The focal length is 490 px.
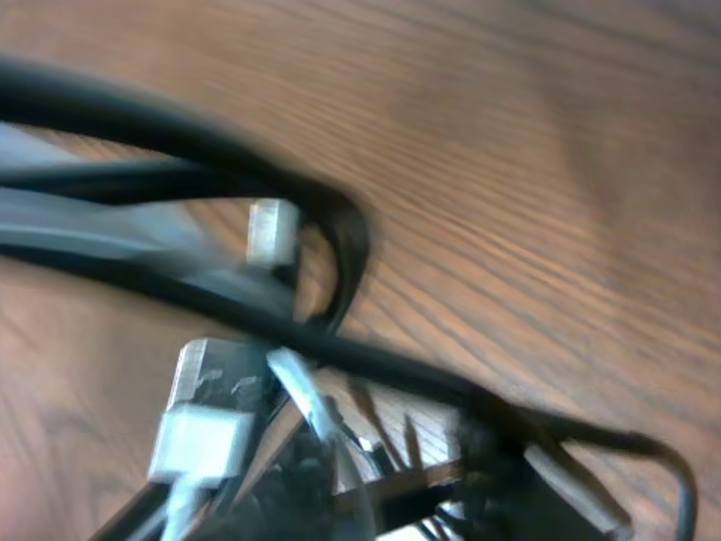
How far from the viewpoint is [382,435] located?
10.63 inches

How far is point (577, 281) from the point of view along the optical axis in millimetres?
231

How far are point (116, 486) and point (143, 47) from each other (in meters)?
0.41

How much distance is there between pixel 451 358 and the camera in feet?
0.85

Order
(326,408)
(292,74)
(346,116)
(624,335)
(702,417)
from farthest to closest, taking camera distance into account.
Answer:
1. (292,74)
2. (346,116)
3. (624,335)
4. (702,417)
5. (326,408)

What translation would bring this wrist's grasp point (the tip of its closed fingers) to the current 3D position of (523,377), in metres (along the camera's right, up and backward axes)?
(0.076, -0.018, -0.141)

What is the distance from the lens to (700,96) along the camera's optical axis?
21.7 cm

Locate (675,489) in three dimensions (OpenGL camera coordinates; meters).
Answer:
(0.130, -0.090, -0.194)

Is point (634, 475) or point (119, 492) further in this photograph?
point (119, 492)

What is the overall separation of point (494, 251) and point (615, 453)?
110mm

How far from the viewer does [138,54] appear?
1.653ft

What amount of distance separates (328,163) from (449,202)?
0.323 ft

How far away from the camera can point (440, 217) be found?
10.96 inches

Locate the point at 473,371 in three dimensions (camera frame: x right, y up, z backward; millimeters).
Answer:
(59, -52, -250)

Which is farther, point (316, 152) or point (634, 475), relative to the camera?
point (316, 152)

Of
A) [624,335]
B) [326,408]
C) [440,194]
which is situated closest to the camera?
[326,408]

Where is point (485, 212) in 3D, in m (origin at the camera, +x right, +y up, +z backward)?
(0.069, 0.032, -0.264)

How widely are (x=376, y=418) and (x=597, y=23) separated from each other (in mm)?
246

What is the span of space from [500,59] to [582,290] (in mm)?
144

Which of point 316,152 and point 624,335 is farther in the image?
point 316,152

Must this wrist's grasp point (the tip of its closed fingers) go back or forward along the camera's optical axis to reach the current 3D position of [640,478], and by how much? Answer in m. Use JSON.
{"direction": "forward", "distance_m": 0.106}

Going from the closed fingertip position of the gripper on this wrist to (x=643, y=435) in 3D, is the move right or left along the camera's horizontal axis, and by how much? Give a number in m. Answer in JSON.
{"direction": "right", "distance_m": 0.118}

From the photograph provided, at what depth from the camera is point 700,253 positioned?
8.08 inches

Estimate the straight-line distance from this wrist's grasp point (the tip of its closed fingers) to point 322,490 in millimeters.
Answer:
25

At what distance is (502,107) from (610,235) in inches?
3.78

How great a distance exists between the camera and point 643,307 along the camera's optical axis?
0.21 m

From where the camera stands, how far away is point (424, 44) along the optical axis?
0.31m
